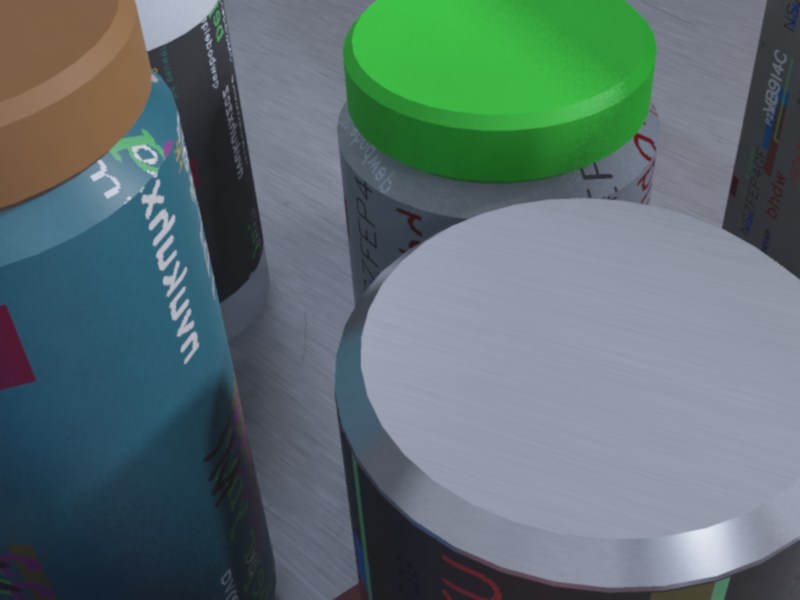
I need the actual distance from the point at column 649, row 219 to the point at column 659, row 370, not the on-screen one. Use centimetres. Reply in plain English. My estimate is 3.3 cm.
how far apart the point at column 64, row 150 and the point at column 574, row 470
Use centimetres. Reply in plain English. I get 7.7 cm.
Distance between the point at column 65, row 21 and the point at column 86, row 193 please
Use centimetres. Reply in plain English. I'd say 2.4 cm.
Determine whether the point at column 86, row 193 is positioned at a distance of less than 10 cm from the camera. no
